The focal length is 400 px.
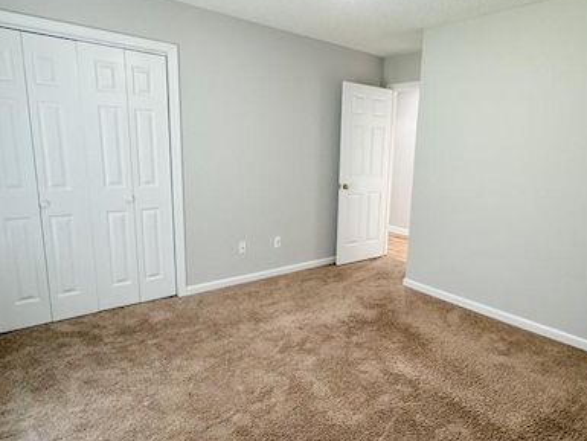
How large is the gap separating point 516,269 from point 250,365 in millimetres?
2045

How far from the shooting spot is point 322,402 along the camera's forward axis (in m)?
2.09

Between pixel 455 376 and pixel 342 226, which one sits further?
pixel 342 226

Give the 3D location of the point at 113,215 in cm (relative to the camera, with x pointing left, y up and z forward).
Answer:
(131, 3, 318)

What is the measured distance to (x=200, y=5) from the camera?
10.5 feet

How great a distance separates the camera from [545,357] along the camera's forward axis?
242 cm

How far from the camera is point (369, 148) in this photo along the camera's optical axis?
435 cm

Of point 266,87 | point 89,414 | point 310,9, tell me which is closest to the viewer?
point 89,414

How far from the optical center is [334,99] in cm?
414

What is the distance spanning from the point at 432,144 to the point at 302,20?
1.50 metres

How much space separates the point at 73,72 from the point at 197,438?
7.96 feet

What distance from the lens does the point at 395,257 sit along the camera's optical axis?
4.79 m

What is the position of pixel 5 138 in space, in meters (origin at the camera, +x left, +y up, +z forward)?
(1.75, 0.51, 2.74)

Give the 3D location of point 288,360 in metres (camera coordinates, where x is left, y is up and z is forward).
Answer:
(0.01, -0.87, 2.50)

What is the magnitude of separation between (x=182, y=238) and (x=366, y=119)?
2248 millimetres

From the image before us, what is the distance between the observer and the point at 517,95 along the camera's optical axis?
8.92 ft

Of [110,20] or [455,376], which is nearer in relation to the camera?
[455,376]

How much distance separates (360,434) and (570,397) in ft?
4.02

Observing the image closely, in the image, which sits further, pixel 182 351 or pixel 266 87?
pixel 266 87

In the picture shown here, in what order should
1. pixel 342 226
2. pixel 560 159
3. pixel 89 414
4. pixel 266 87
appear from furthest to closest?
pixel 342 226 → pixel 266 87 → pixel 560 159 → pixel 89 414

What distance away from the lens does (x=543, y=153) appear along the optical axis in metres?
2.62

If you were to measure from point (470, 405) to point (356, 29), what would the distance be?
3060 millimetres

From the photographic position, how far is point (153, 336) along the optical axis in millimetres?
2853
